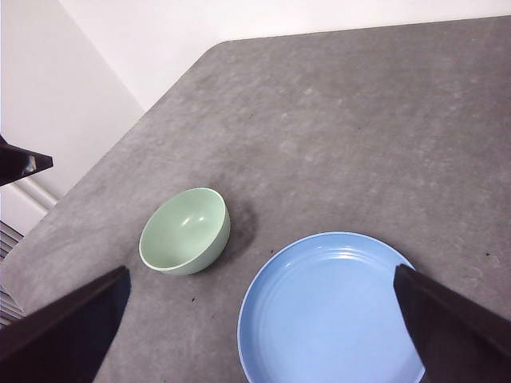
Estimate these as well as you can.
(1) will need to grip the bowl located at 185,231, how wide is it
(in millimetres) Roughly is fine. Answer in JSON.
Solution: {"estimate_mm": 133}
(2) Find the distance between the bowl located at 185,231 and the plate located at 331,312. (in millimetres) Roughly is fine. Answer in JSON.
Solution: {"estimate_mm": 274}
(3) How far does the camera sit from the bowl located at 185,231? (in millimetres) Roughly is fine. Answer in JSON.
Solution: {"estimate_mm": 569}
